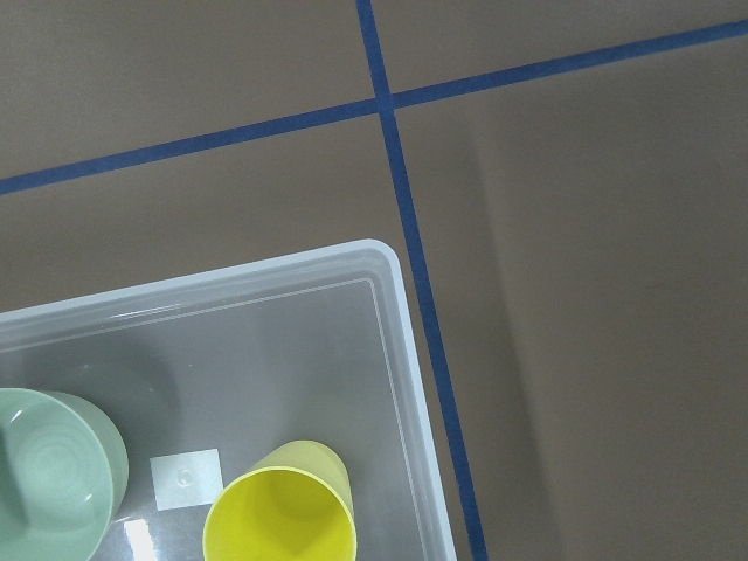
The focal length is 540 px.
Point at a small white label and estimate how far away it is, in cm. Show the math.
Pixel: (185, 479)
Edges: (153, 484), (221, 475)
Span in pixels = √((221 - 153)² + (484 - 475)²) = 69 px
Physical span ≈ 4.4 cm
Depth = focal length · physical span / span in pixels = 540 · 4.4 / 69 = 34.4 cm
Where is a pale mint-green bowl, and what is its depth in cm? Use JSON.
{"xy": [53, 475], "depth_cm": 35.2}
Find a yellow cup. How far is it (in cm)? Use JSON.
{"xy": [281, 517], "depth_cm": 33.8}
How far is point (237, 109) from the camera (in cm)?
35.2
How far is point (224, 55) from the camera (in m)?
0.35
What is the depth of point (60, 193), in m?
0.35
